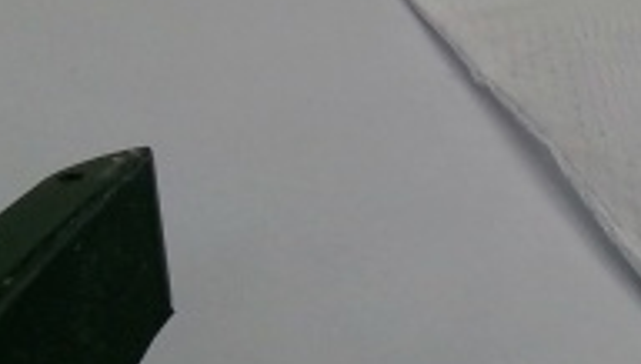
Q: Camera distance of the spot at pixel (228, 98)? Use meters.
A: 0.243 meters
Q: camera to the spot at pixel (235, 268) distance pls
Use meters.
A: 0.195 meters
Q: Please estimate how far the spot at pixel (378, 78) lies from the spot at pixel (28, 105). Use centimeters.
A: 11.2 centimeters
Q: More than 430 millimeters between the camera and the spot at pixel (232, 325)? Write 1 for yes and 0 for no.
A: 0
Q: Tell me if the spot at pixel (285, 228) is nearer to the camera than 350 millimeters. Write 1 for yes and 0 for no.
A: 1
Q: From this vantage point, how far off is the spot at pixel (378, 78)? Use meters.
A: 0.259 meters
